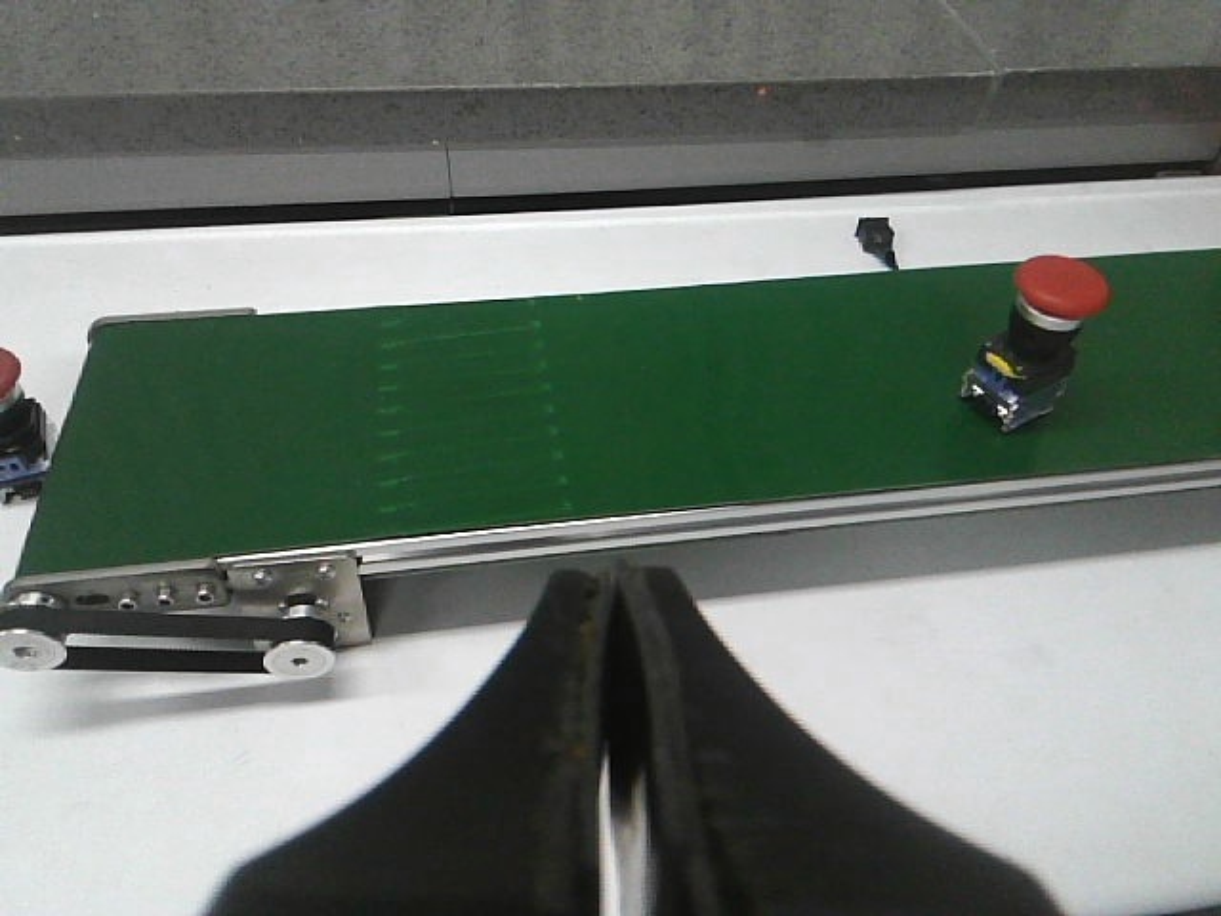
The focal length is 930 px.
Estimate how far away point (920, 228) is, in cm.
66.4
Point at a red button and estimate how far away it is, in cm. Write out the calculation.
Location: (1065, 287)
Endpoints: (1017, 288), (1109, 288)
Span in pixels = 1109 - 1017 = 92 px
Real span ≈ 3.7 cm
Depth = focal length × real span / span in pixels = 930 × 3.7 / 92 = 37.4 cm
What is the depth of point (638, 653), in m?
0.10
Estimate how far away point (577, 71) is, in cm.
60.2
